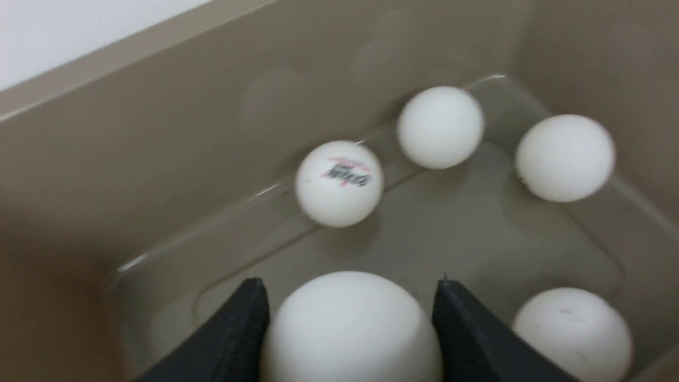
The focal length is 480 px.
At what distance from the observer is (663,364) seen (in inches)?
7.67

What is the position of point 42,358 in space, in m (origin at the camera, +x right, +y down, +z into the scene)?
(-0.100, 0.054, 0.161)

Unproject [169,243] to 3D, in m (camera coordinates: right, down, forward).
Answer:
(-0.083, 0.022, 0.232)

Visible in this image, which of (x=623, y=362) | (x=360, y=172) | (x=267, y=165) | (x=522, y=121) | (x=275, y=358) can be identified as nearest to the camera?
(x=275, y=358)

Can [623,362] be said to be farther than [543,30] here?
No

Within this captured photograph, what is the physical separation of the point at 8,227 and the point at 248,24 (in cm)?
11.5

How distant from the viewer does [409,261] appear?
0.226 meters

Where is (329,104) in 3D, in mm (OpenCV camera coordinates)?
(-6, -44, 227)

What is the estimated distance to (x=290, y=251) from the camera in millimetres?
231

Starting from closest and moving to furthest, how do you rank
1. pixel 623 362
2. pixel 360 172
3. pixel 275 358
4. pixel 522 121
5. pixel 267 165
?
pixel 275 358 → pixel 623 362 → pixel 360 172 → pixel 267 165 → pixel 522 121

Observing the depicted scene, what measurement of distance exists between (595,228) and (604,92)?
7.0 centimetres

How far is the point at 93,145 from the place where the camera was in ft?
0.573

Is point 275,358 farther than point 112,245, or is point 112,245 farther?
point 112,245

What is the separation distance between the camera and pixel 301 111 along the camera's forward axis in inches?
8.65

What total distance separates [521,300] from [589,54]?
0.128m

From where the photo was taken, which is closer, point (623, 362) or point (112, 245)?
point (623, 362)

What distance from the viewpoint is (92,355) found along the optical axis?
0.616 ft

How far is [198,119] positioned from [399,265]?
0.363 feet

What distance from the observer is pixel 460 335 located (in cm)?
9.7

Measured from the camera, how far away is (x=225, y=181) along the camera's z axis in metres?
0.226

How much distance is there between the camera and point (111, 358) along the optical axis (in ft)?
0.649

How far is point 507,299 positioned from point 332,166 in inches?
3.86

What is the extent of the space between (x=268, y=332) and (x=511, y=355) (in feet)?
0.166
